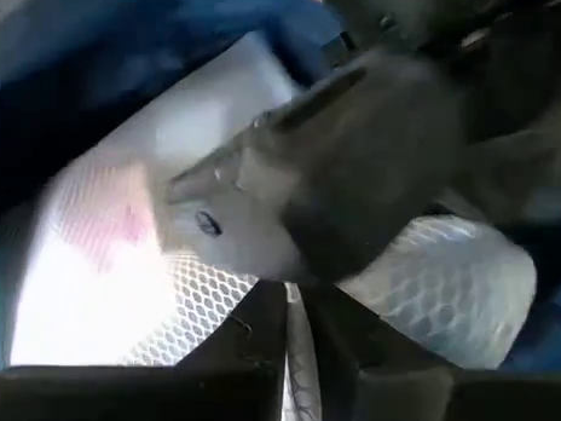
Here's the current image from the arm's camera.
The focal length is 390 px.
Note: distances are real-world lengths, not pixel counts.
A straight line from the spot at pixel column 513, row 71 to the spot at pixel column 543, row 78 would be 0.7 cm long.
A straight line from the spot at pixel column 324, row 321 to the spot at pixel column 138, row 384 would be 4.7 cm long.
A straight line from the spot at pixel column 327, row 349 to the spot at pixel column 275, row 312 would be 1.2 cm long.
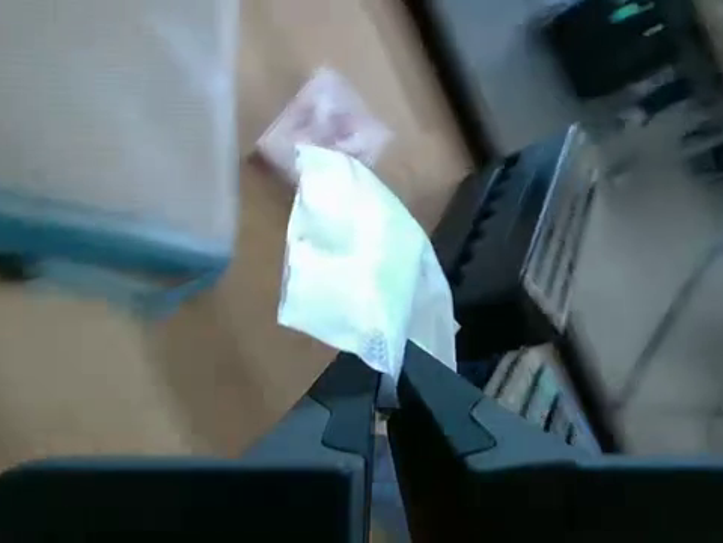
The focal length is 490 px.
A straight line from the spot at pixel column 464, row 106 to the spot at pixel column 646, row 385 would be 257.6 cm long.
A straight line from the spot at pixel column 719, row 180 to the spot at pixel column 645, row 346 would be 232.0 cm long.
A straight line from the spot at pixel column 405, row 153 to the spot at pixel column 461, row 438 would be 32.9 cm long.
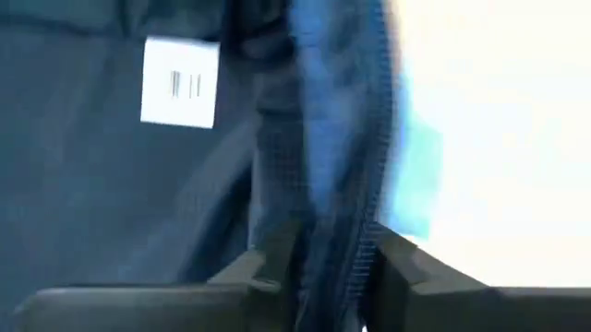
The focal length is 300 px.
A straight line from the spot at pixel column 178, row 206 to the spot at pixel column 415, row 83 would be 13.2 cm long.
A straight line from the spot at pixel column 191, row 65 to the spot at pixel column 508, row 237 would be 20.7 cm long.
A straight line from the spot at pixel column 177, row 70 to the spot at pixel column 234, row 251 would be 9.2 cm long.
